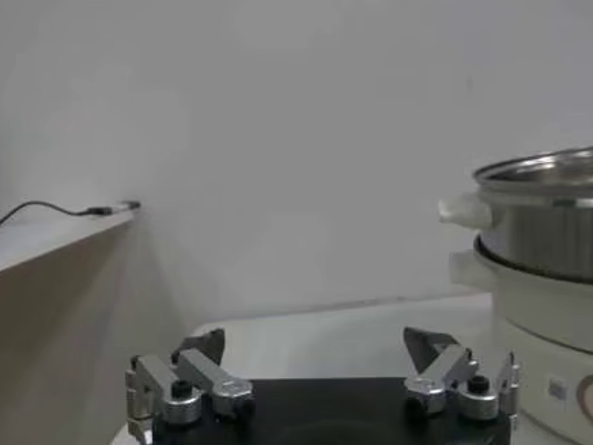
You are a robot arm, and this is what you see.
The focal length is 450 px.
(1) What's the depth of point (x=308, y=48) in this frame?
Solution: 679 millimeters
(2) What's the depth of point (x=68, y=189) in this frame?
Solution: 768 millimeters
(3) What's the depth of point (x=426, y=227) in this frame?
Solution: 703 millimeters
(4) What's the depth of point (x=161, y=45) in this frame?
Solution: 706 millimeters
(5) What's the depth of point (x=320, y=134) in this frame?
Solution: 699 millimeters
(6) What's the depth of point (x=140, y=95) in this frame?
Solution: 724 millimeters
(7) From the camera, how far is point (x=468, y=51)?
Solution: 652 millimeters
